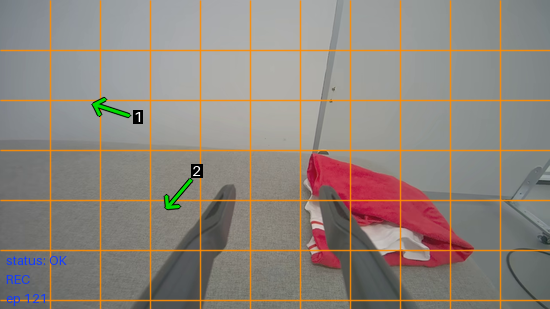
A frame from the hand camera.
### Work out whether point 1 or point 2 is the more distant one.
I'd go with point 1.

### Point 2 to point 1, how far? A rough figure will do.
The distance is about 57 cm.

